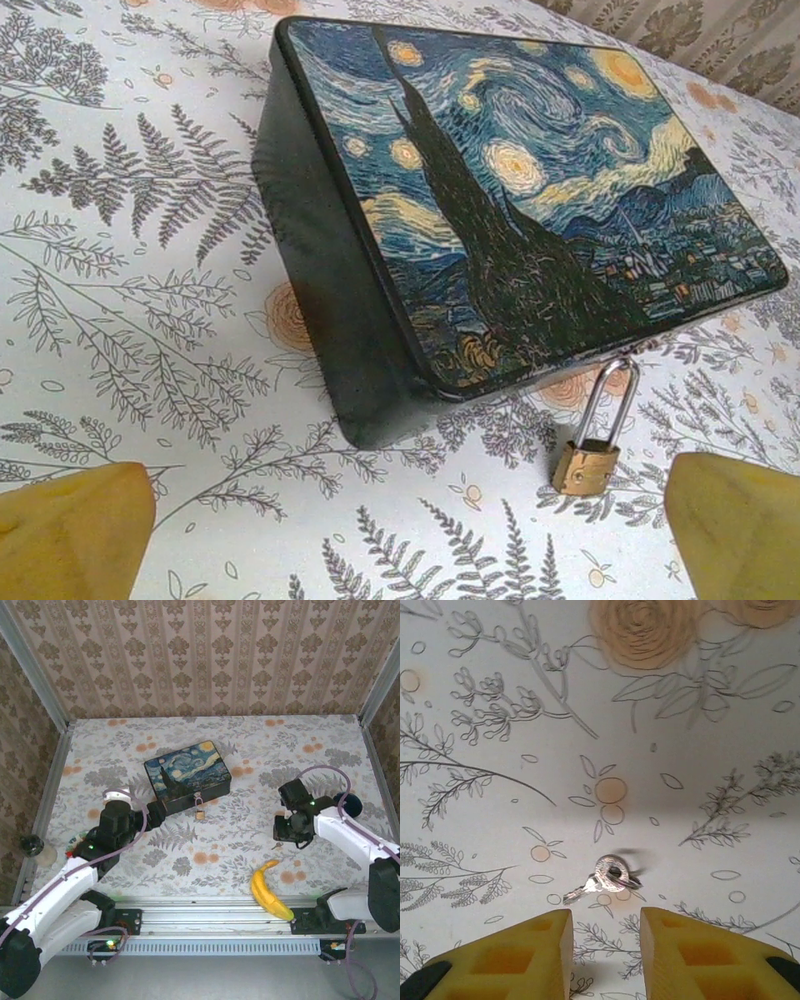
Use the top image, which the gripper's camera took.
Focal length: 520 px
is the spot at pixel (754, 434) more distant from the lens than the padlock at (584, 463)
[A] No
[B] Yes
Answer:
B
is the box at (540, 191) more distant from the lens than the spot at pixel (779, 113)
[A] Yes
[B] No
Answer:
B
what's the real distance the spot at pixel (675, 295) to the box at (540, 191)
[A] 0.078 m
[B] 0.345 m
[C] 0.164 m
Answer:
A
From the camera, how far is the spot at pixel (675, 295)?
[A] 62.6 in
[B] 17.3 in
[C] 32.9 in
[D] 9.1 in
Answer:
D
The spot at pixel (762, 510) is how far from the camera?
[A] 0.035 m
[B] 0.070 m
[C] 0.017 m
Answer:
B
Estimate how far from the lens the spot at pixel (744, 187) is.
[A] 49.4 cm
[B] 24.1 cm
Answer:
A
